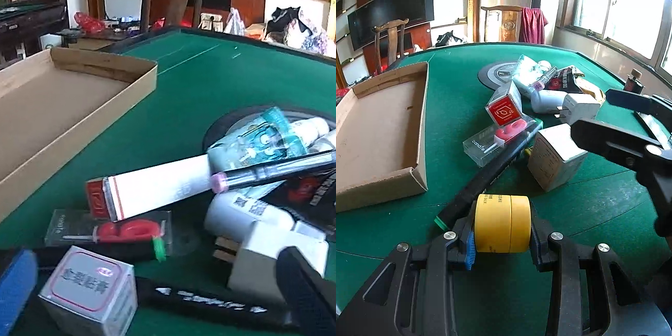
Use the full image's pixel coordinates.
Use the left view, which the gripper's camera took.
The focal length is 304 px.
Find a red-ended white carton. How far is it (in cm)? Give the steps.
Pixel: (152, 187)
Edge pixels: (152, 166), (163, 207)
Apparent size = √((163 − 152)² + (207 − 166)²) = 42 px
Actual size ≈ 2.8 cm
Distance from the camera = focal length × actual size ÷ apparent size = 304 × 2.8 ÷ 42 = 20.3 cm
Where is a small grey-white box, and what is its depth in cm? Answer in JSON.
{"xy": [87, 290], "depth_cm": 13.2}
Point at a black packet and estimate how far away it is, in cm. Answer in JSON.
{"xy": [330, 192], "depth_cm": 18.9}
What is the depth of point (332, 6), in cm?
164.4
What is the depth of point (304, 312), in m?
0.079
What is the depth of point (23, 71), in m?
0.435
